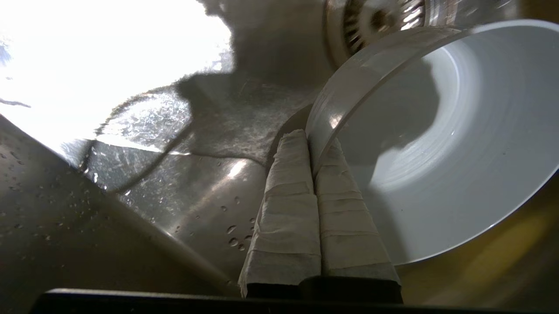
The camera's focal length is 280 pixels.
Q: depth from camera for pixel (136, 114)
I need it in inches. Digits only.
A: 9.2
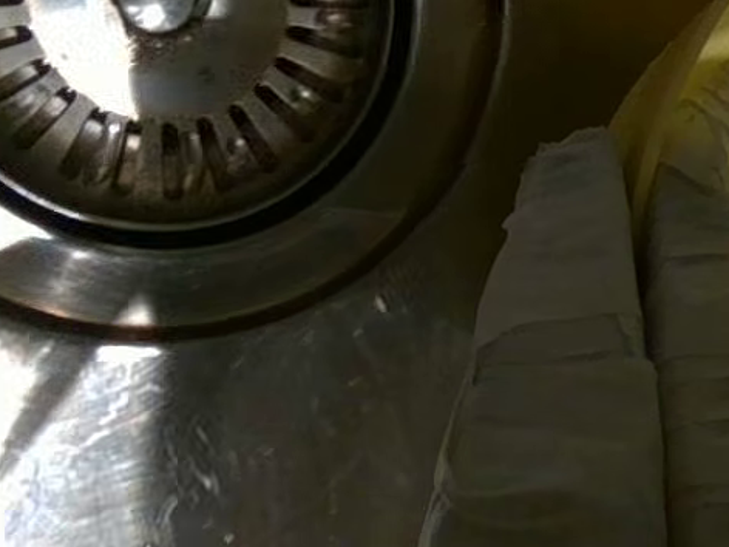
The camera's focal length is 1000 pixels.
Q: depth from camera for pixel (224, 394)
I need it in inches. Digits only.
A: 8.4
